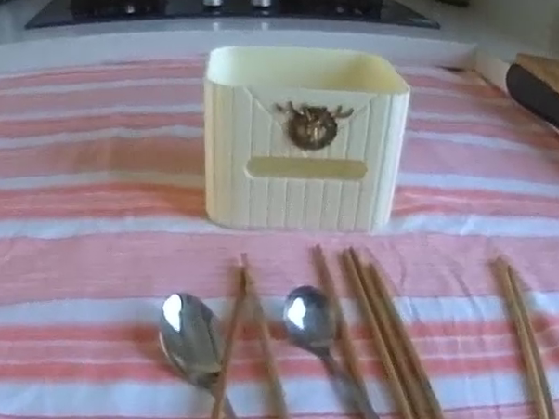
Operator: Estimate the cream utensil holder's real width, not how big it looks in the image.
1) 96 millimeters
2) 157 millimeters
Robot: 2) 157 millimeters
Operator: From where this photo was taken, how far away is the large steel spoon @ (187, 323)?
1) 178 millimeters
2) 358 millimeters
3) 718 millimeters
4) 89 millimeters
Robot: 2) 358 millimeters
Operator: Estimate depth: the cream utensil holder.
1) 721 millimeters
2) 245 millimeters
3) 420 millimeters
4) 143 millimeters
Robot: 3) 420 millimeters
